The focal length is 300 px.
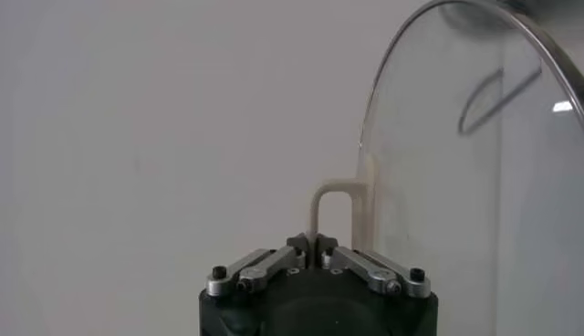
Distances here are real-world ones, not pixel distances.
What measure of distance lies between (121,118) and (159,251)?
0.754ft

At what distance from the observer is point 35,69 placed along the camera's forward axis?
0.49 metres

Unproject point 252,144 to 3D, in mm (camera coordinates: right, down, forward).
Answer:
(-68, -41, 498)

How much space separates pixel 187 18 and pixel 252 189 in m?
0.30

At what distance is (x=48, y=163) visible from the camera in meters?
0.50

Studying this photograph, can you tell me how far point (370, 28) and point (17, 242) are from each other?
0.69 meters

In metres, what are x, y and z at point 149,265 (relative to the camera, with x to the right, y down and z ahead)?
(-0.242, 0.160, 0.500)

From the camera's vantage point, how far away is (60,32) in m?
0.49

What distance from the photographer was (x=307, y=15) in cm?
48.3

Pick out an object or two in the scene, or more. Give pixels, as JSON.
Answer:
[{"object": "glass lid", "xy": [455, 183]}]

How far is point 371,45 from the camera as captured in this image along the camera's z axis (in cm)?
48.7

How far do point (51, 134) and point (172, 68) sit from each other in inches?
9.09

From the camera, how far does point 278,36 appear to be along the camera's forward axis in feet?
1.59

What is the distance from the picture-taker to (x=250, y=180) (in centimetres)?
50.2

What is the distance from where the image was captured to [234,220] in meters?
0.51
